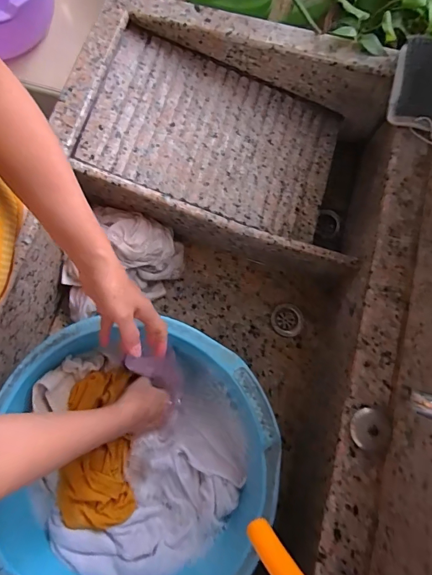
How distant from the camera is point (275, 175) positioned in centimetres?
66.2

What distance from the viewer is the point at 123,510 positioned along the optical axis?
0.573 metres

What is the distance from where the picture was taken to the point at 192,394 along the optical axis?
616 millimetres

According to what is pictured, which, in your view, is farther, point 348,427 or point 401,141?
point 401,141

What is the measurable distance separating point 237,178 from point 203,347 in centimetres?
28.1

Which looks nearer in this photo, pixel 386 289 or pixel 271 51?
pixel 386 289

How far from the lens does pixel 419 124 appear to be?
556 mm

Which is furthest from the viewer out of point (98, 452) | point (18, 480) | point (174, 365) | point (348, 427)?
point (174, 365)

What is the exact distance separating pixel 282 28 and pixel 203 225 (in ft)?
1.087

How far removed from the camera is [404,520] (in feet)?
1.431

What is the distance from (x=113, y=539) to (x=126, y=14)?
0.779 metres

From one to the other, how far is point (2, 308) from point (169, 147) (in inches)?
13.65

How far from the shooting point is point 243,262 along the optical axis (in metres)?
0.745

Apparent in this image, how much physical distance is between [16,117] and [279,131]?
46.2 centimetres

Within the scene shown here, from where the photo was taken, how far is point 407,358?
19.74 inches

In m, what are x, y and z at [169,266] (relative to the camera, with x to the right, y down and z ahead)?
(-0.086, -0.041, 0.691)

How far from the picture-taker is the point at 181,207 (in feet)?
1.960

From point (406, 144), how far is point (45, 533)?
74.3cm

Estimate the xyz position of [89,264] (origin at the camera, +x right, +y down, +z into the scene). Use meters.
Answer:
(-0.139, -0.027, 0.416)

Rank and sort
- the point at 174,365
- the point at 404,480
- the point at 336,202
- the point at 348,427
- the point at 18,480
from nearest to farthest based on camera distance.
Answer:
the point at 18,480
the point at 404,480
the point at 348,427
the point at 174,365
the point at 336,202

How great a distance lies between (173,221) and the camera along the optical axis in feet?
2.144

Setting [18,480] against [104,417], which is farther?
[104,417]

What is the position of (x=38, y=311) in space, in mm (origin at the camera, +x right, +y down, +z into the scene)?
(-296, 36, 631)
